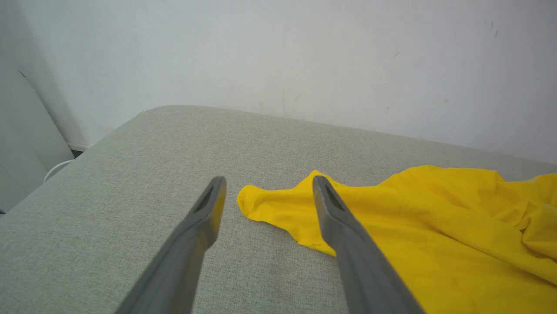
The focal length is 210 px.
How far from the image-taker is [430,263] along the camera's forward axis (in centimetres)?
19.1

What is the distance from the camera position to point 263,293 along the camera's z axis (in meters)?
0.169

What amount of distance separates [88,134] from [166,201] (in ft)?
2.655

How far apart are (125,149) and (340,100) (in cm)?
47.2

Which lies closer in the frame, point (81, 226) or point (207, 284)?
point (207, 284)

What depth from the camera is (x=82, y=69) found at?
61.4 cm

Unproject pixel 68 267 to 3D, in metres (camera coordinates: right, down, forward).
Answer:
(-0.184, 0.103, 0.180)

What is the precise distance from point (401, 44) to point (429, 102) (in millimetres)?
166

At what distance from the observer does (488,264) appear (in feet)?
0.607

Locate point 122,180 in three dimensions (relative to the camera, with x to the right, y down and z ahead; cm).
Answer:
(-19.1, 3.5, 26.3)

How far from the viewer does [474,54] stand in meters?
0.434

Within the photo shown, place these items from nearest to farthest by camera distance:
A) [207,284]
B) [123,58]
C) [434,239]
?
[207,284], [434,239], [123,58]

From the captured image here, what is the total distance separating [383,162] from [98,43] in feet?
2.453

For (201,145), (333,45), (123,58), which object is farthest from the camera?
(123,58)

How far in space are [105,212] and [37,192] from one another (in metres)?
0.124

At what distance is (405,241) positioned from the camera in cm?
20.8

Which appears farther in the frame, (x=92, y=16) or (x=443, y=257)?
(x=92, y=16)

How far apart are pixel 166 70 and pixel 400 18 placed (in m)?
0.575

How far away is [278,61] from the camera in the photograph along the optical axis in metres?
0.516

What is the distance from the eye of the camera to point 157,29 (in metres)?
0.514

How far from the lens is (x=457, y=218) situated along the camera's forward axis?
0.669 ft

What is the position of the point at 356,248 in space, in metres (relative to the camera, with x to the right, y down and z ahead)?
(0.025, 0.030, 0.066)
